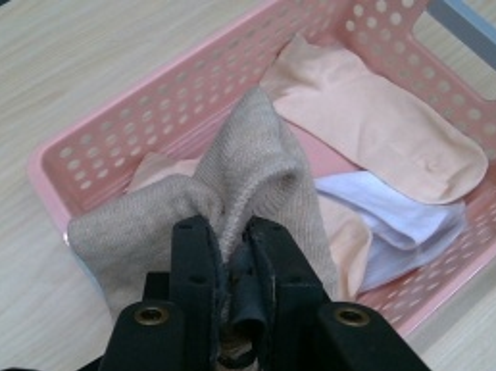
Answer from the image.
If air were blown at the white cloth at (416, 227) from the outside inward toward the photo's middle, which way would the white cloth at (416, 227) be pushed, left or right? left
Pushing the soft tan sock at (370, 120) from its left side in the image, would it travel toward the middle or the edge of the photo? the edge
